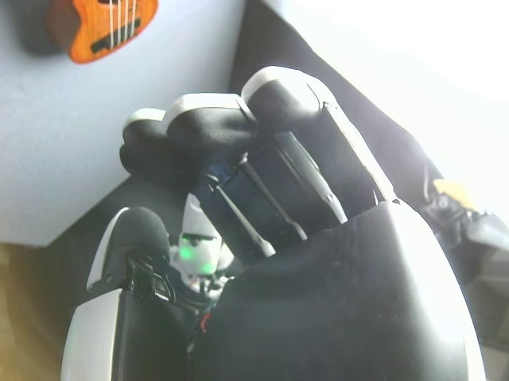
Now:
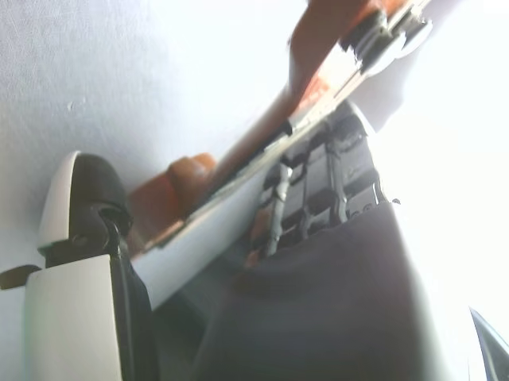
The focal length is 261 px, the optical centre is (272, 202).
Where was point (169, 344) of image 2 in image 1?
[160, 199]
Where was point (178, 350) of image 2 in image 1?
[169, 205]
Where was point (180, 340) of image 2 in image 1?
[170, 197]
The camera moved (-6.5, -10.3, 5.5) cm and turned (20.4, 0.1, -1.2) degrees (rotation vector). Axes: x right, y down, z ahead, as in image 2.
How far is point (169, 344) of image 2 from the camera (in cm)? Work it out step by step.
Same point in image 1: (160, 199)
Lens distortion: small
With the camera's turn undone = (160, 199) rotated by (-20.4, -0.1, 1.2) degrees = (152, 293)
Shift in y = 293 - 344 = -51 px
Pixels from centre = 293 - 202 = 91 px
Depth = (focal length * move down - pixels from centre * move ahead) / shift = (261 * (-10.3) - 91 * 5.5) / (-51) = (-2688.3 - 500.5) / (-51) = -3188.8 / (-51) = 62.5 cm
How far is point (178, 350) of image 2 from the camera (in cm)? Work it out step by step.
Same point in image 1: (169, 205)
Lens distortion: small
With the camera's turn undone = (169, 205) rotated by (-20.4, -0.1, 1.2) degrees = (160, 300)
Shift in y = 300 - 350 = -50 px
Pixels from centre = 300 - 202 = 98 px
Depth = (focal length * move down - pixels from centre * move ahead) / shift = (261 * (-10.3) - 98 * 5.5) / (-50) = (-2688.3 - 539) / (-50) = -3227.3 / (-50) = 64.5 cm
